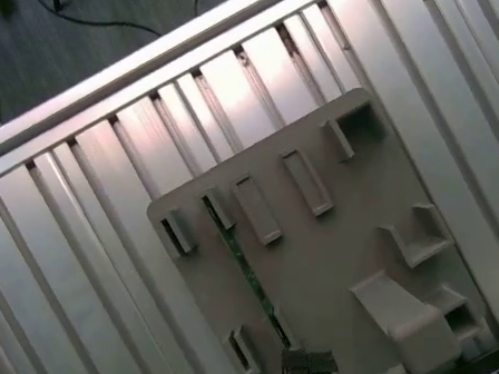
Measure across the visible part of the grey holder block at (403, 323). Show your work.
True size: about 2.8 cm
Opposite edges: (388, 335), (431, 305)
Size in the image = sqrt((431 - 388)^2 + (335 - 305)^2) = 52 px
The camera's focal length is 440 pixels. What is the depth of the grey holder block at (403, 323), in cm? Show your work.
Distance from the camera = focal length * true size / size in the image = 440 * 2.8 / 52 = 23.7 cm
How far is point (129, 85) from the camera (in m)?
0.37
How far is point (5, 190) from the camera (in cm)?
36.9
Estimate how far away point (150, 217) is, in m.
0.36
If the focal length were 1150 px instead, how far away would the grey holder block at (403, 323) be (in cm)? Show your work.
Distance from the camera = focal length * true size / size in the image = 1150 * 2.8 / 52 = 61.9 cm
